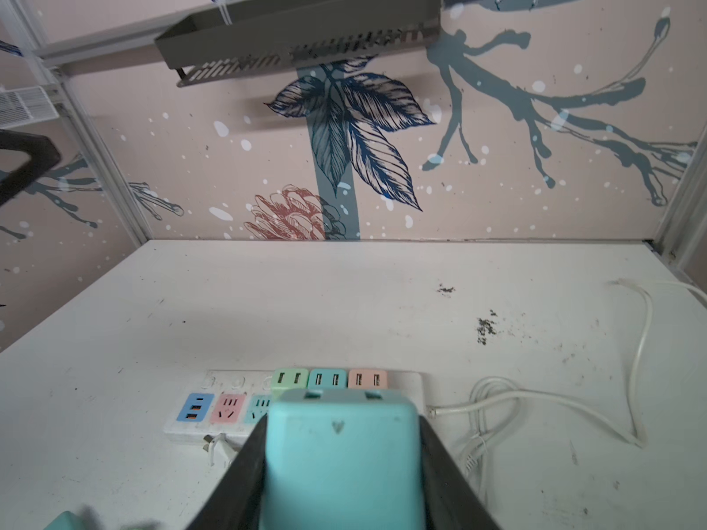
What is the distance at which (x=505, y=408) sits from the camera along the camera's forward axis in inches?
13.60

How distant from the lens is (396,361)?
0.41 metres

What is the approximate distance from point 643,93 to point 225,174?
783 millimetres

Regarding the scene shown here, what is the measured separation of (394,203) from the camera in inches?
25.49

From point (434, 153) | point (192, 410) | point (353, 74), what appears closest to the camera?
point (192, 410)

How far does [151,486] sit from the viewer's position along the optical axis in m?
0.32

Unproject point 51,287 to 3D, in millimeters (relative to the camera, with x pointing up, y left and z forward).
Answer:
(-48, 683, 649)

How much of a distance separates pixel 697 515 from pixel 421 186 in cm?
51.9

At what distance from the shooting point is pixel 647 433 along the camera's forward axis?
1.021ft

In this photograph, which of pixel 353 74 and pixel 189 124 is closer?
pixel 353 74

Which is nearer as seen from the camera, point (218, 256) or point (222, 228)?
point (218, 256)

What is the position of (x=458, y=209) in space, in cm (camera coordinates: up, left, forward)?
(10.9, -21.6, 62.5)

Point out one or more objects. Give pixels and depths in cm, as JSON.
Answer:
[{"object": "teal plug", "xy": [343, 459], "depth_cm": 7.4}, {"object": "white power strip", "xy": [195, 431], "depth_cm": 33.1}]

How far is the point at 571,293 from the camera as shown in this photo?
1.538 feet

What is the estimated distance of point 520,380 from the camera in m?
0.37

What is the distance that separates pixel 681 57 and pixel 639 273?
0.29 m

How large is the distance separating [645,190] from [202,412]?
760mm

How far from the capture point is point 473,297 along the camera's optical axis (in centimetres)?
48.7
